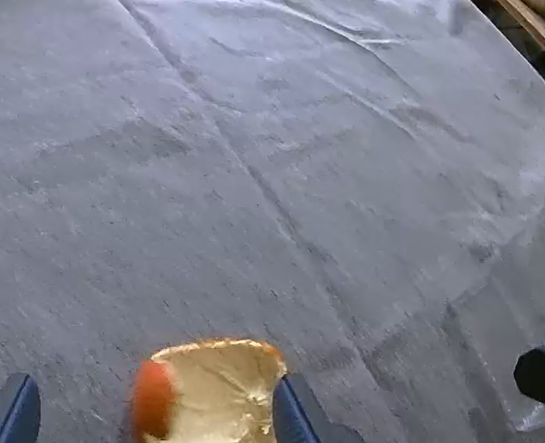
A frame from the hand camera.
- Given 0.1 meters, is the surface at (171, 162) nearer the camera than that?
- nope
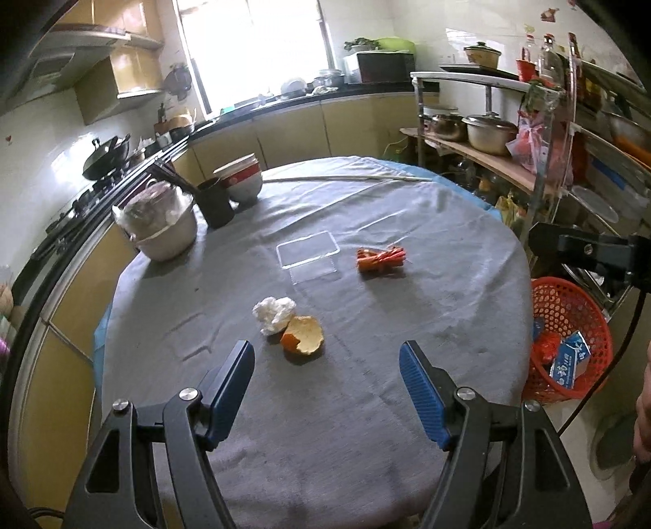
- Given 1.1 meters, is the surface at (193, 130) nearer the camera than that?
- nope
